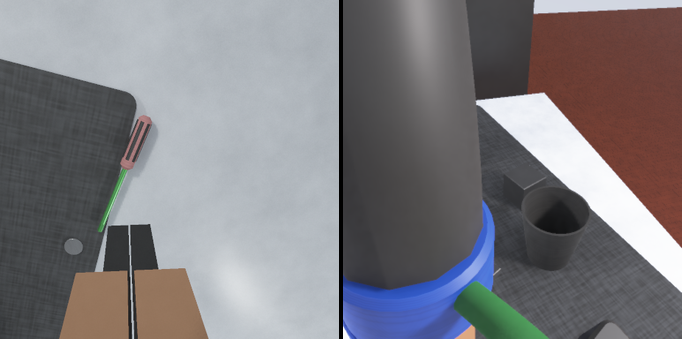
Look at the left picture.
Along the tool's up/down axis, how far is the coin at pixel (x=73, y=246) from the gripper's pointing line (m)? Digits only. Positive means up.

-0.075

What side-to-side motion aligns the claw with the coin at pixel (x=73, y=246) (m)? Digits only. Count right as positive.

-0.057

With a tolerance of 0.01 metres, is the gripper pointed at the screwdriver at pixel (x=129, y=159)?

No.

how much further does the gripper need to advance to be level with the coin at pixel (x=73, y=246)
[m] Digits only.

0.110

